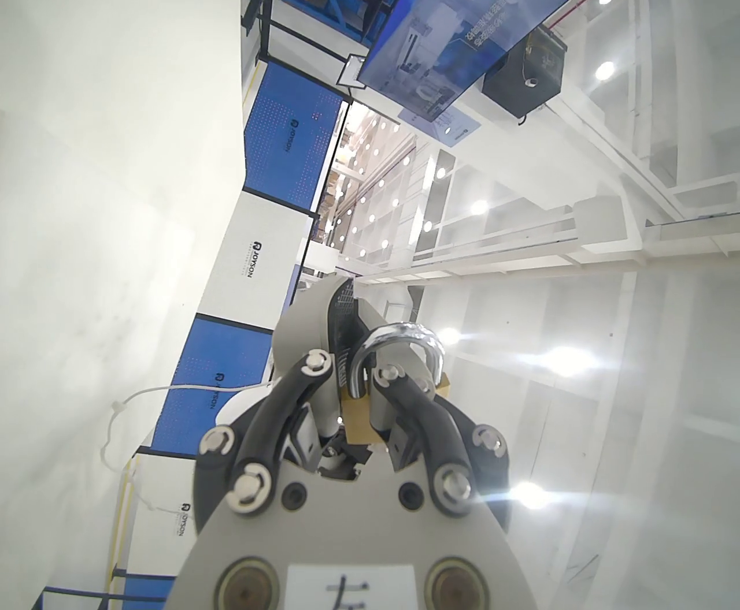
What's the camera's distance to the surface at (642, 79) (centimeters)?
It's 428.3 centimeters away.
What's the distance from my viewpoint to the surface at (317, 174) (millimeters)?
I'd estimate 3186 millimeters.
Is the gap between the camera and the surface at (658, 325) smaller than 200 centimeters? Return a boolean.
False
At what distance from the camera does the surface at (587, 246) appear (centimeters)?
Somewhere near 406.4 centimeters.
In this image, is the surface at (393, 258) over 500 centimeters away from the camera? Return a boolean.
True
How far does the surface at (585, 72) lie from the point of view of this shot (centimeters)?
The camera is 492.5 centimeters from the surface at (585, 72).
